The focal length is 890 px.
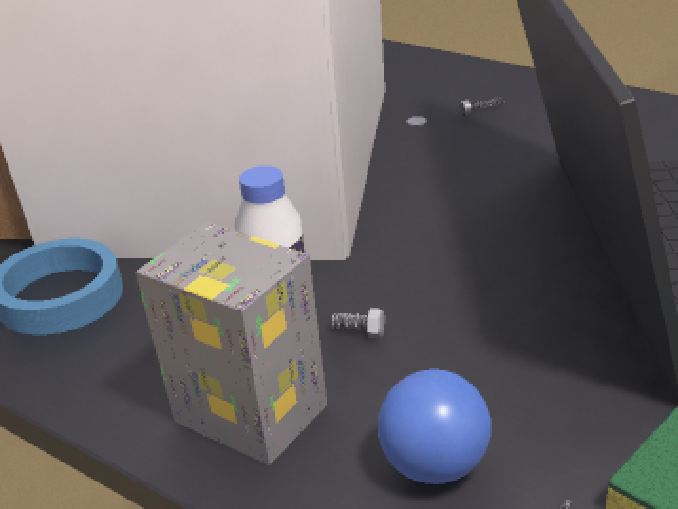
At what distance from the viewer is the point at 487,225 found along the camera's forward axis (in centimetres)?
76.2

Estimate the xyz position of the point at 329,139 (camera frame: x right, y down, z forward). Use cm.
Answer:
(-0.7, -8.5, 67.4)

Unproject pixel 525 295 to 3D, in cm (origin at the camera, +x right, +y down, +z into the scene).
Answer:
(14.2, 3.1, 67.4)

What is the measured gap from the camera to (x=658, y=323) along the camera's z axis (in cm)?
54.8

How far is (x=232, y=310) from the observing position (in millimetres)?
485

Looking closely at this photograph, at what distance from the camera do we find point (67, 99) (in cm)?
68.5

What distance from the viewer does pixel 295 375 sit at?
1.785 ft

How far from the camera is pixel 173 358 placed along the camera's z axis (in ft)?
1.789

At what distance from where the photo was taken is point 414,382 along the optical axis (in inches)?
19.85

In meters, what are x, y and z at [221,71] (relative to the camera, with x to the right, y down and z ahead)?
(-0.084, -0.131, 0.656)

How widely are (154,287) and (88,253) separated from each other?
24.0 centimetres

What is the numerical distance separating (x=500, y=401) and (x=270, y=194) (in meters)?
0.207

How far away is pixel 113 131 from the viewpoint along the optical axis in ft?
2.280

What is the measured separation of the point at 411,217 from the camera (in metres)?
0.781
